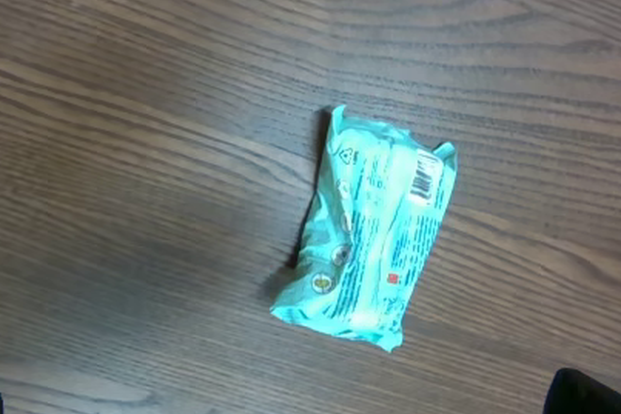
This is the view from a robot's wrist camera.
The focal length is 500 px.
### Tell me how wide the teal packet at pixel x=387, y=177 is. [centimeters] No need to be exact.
about 7 cm

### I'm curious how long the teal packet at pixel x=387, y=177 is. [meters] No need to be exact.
about 0.12 m

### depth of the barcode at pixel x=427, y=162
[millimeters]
about 273 mm

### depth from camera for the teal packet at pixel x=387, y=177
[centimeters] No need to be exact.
about 27 cm

